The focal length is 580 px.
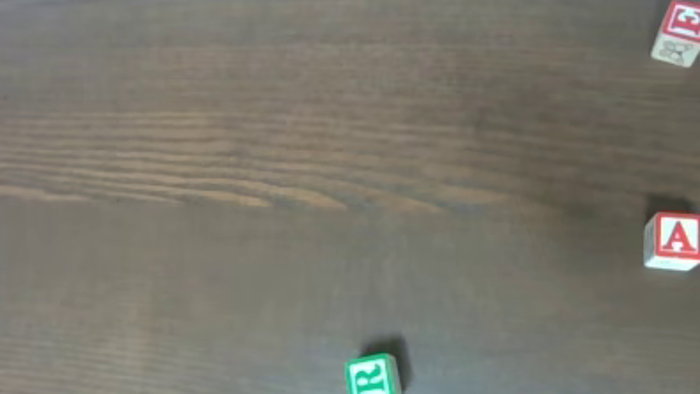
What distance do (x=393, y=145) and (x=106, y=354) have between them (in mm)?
269

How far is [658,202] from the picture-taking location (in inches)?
15.03

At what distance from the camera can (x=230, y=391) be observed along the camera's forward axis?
0.412m

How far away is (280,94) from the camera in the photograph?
0.483 metres

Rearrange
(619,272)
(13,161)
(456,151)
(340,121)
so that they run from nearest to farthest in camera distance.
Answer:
(619,272) → (456,151) → (340,121) → (13,161)

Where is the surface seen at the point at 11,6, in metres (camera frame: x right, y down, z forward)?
(-0.317, -0.179, 0.587)

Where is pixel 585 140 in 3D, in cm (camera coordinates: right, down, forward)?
(17.2, -4.1, 40.9)

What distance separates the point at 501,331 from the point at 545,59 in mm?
211

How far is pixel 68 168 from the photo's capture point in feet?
1.673

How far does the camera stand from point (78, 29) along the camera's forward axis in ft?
1.830

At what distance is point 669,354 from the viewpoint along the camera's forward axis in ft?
1.145

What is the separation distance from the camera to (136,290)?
456mm

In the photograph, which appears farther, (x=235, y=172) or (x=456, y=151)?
(x=235, y=172)

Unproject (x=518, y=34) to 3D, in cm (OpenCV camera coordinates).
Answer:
(13.3, -12.7, 44.9)

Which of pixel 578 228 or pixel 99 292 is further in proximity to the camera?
pixel 99 292

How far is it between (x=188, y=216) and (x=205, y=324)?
0.289ft

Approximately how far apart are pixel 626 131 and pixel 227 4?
35.0cm

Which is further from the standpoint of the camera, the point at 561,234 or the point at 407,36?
the point at 407,36

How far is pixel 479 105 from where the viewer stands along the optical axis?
0.438 m

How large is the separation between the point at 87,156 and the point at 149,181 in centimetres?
6.6

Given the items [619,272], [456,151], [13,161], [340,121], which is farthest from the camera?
[13,161]

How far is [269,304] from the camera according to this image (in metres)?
0.426

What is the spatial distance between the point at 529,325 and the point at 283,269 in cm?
18.3
